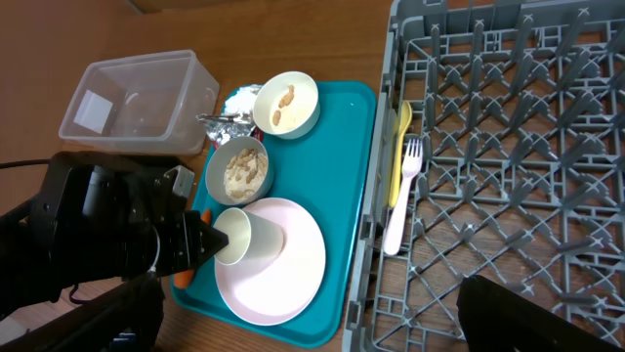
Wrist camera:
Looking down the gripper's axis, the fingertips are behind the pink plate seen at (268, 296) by 283 mm.
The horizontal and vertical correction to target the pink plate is 64 mm to the left and 292 mm down.
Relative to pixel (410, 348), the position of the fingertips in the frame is higher.
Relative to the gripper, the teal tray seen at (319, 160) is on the right.
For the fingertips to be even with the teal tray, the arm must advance 410 mm.
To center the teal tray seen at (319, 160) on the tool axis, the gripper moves 14 mm to the right and 124 mm down.
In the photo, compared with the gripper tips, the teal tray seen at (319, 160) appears higher.
